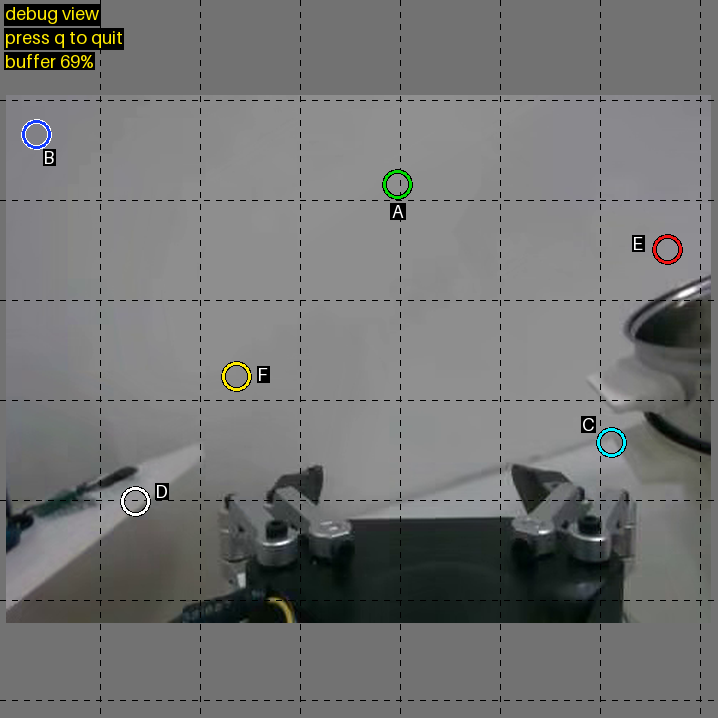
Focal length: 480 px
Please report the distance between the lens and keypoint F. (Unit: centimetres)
77.2 cm.
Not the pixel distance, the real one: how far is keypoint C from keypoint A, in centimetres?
47.7 cm.
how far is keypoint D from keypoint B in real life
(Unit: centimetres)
59.5 cm.
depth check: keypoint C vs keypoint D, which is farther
Keypoint C.
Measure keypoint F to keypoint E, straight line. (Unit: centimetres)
65.5 cm.
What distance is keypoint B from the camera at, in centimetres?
75.7 cm.
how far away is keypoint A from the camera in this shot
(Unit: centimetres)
66.7 cm.
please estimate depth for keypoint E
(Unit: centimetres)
61.1 cm.
